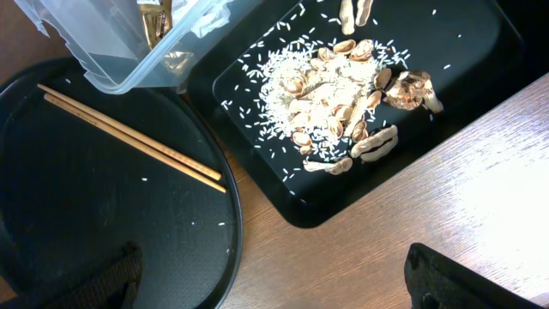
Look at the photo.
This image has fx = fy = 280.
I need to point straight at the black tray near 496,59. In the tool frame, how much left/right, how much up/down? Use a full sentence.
Go 19.8 cm right and 4.6 cm up.
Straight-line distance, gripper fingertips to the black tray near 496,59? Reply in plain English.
Distance from the fingertips to the black tray near 496,59: 27.6 cm.
